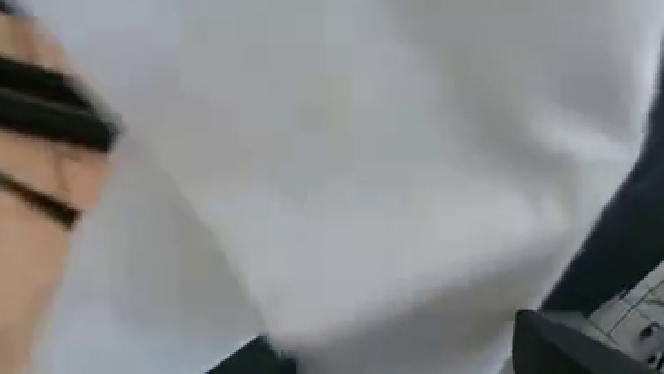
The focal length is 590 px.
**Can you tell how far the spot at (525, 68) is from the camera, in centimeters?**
About 9.8 centimeters

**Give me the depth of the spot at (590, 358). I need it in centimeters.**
About 8.0 centimeters

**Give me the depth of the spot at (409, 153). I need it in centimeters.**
About 10.1 centimeters

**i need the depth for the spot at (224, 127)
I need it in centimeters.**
About 10.3 centimeters

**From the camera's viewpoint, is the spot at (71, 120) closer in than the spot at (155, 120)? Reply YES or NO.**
NO

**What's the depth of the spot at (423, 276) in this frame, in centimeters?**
About 9.9 centimeters

